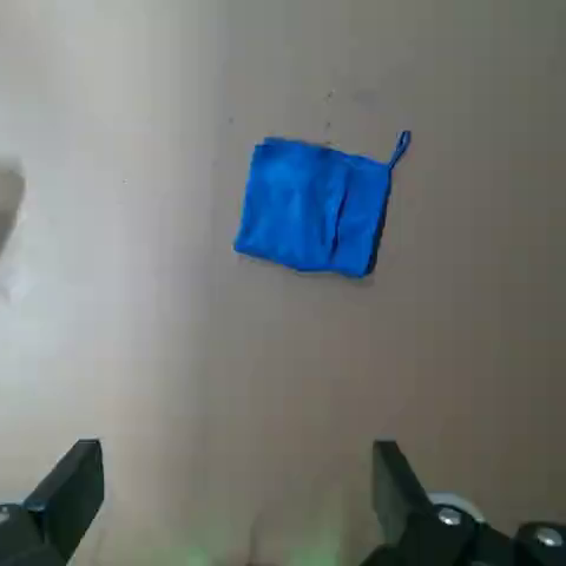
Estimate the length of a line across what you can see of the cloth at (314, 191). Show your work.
True span ≈ 17.0 cm
Endpoints: (249, 178), (385, 207)
Span in the image = √((385 − 249)² + (207 − 178)²) = 139 px
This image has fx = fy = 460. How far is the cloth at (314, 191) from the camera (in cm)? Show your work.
Distance = focal length × true span / span in the image = 460 × 17.0 / 139 = 56.3 cm
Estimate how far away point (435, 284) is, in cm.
57.8
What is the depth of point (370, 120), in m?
0.547
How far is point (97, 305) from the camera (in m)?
0.605
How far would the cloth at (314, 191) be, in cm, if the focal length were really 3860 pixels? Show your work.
Distance = focal length × true span / span in the image = 3860 × 17.0 / 139 = 472.1 cm
